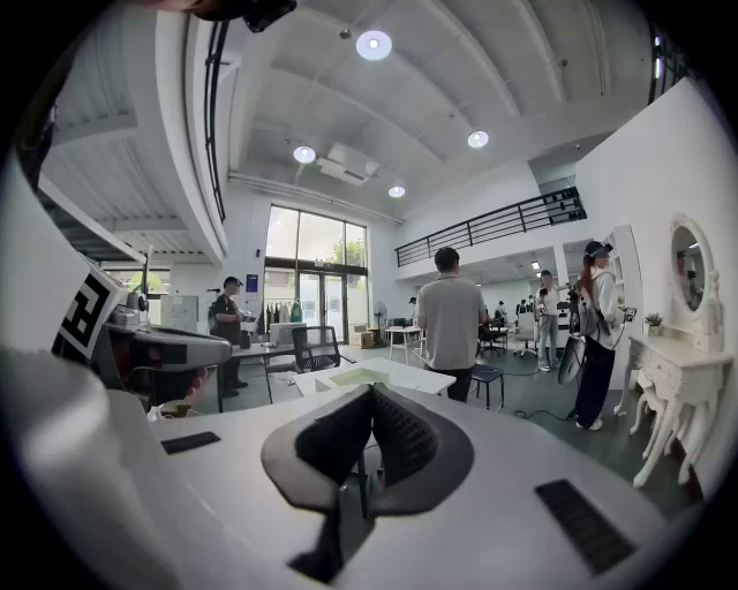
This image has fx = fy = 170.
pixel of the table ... (x=375, y=375)
